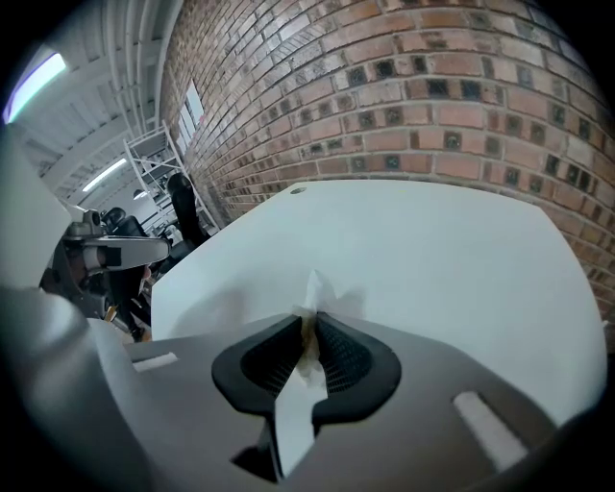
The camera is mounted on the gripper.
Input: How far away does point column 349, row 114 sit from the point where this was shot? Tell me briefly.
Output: Its depth is about 311 mm.
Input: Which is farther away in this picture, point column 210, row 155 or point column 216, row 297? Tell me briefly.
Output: Point column 210, row 155 is the more distant one.
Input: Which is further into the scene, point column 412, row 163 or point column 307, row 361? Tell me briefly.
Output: Farther: point column 412, row 163
